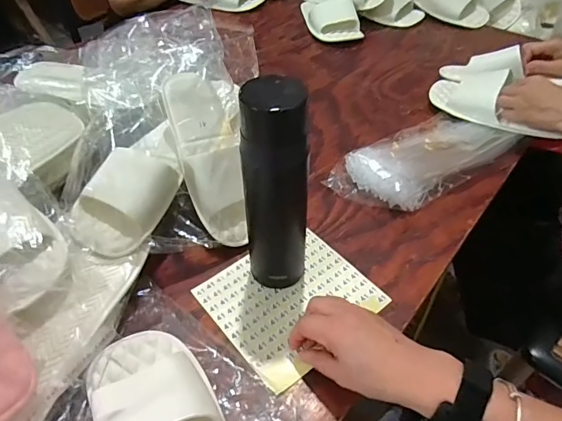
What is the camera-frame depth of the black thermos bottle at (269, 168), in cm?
42.6
